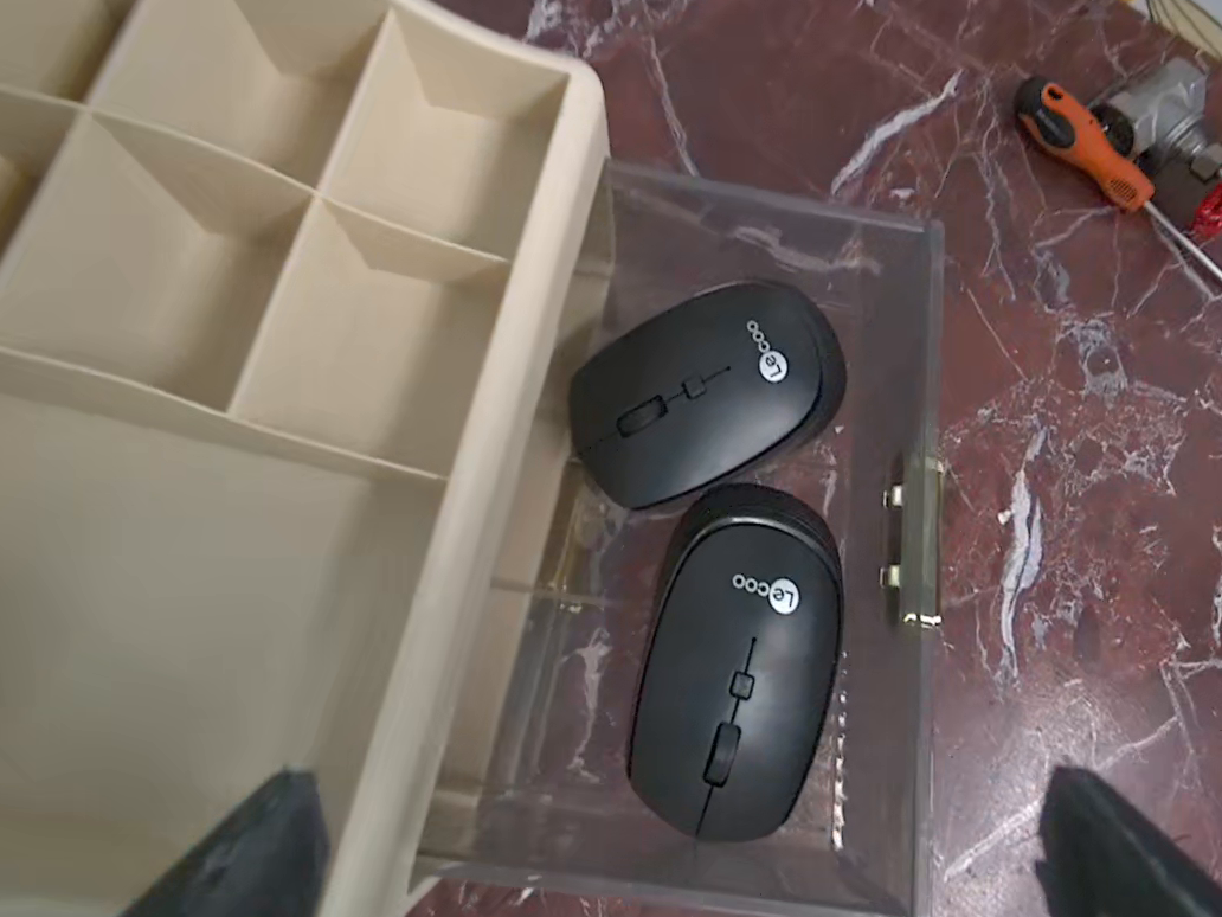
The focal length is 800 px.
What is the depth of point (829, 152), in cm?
51.5
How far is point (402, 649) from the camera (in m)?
0.168
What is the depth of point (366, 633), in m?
0.184
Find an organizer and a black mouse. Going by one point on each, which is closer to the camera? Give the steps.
Organizer: at (29, 501), depth ≈ 19.3 cm
Black mouse: at (738, 674), depth ≈ 23.3 cm
Depths: 19.3 < 23.3
Closer to the camera: organizer
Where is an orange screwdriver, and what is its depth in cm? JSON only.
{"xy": [1062, 127], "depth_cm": 50.0}
